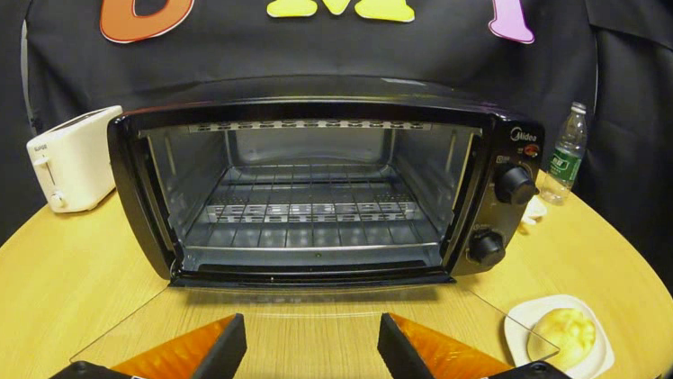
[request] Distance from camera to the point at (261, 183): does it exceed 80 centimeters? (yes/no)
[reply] no
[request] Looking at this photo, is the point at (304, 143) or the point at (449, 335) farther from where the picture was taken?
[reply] the point at (304, 143)
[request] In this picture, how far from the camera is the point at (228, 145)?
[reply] 40.9 centimeters
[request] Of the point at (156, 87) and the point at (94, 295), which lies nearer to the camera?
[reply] the point at (94, 295)
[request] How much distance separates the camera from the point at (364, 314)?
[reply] 24.4 centimeters
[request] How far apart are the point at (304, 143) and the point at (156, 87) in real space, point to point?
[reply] 46.8 centimeters
